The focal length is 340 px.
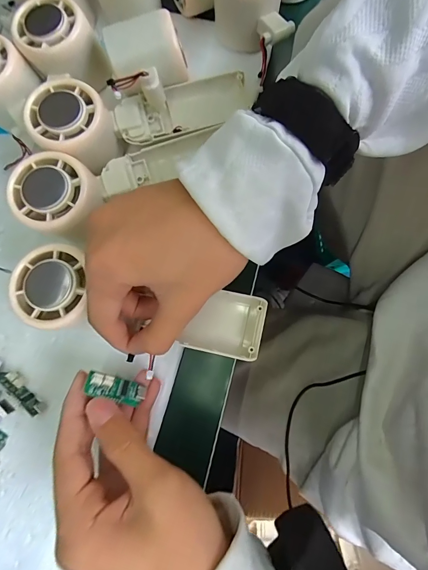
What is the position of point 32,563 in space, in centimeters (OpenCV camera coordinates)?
(-12.2, 18.9, 27.4)

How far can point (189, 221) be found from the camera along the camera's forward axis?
170mm

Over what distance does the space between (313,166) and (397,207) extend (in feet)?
0.48

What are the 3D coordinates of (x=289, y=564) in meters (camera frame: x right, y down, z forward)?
(0.049, 0.170, 0.224)

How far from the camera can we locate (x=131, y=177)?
0.26m

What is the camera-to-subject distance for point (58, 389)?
0.28 metres

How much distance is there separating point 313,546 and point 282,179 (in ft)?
0.75

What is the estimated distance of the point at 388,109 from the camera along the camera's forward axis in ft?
0.50

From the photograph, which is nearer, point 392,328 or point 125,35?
point 125,35

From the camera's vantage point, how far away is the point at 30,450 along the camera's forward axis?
0.907 feet

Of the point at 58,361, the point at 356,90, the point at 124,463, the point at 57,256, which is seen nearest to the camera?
the point at 356,90

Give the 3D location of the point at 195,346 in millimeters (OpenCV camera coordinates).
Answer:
(-10, 39, 240)

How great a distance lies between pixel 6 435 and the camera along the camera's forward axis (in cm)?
28.0

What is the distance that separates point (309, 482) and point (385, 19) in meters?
0.46

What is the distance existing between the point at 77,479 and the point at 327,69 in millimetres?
255

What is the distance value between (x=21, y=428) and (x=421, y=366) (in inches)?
12.40

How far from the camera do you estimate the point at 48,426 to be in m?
0.28

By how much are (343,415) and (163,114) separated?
1.162 feet

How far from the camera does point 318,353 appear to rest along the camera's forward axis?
1.275 ft

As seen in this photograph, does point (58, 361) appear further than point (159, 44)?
Yes

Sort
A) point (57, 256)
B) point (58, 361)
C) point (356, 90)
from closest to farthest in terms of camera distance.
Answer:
1. point (356, 90)
2. point (57, 256)
3. point (58, 361)

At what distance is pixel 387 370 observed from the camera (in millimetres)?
304

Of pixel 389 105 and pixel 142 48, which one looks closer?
pixel 389 105
